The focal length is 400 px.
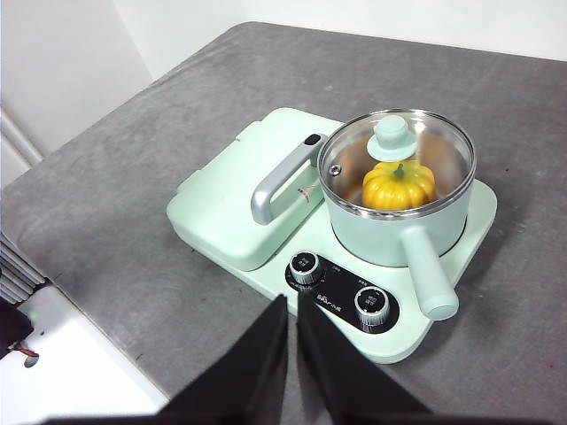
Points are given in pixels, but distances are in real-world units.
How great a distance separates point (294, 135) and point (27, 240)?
492 millimetres

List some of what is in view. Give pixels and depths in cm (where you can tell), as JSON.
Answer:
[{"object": "glass lid", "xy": [434, 146]}, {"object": "flat hinged griddle cover", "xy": [235, 208], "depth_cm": 49.2}, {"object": "small steamer", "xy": [390, 232], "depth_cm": 38.6}, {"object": "yellow-orange pumpkin", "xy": [399, 186], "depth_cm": 43.6}]

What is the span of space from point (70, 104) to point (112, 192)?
3.091 ft

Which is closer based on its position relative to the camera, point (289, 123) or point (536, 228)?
point (536, 228)

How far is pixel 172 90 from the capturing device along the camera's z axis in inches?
36.41

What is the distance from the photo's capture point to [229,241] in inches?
18.12

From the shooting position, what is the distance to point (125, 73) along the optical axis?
1548 millimetres

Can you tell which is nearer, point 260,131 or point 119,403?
point 119,403

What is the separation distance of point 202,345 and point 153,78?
141.2 cm

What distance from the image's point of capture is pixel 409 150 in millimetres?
391

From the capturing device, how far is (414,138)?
0.40 meters

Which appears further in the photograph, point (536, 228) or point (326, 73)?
point (326, 73)

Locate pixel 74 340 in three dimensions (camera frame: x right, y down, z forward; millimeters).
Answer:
(-282, 169, 525)

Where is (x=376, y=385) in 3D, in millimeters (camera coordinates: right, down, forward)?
(16, 32, 73)

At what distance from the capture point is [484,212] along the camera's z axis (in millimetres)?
451

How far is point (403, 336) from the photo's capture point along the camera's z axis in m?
0.38

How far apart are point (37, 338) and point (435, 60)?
0.80m

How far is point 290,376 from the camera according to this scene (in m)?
0.43
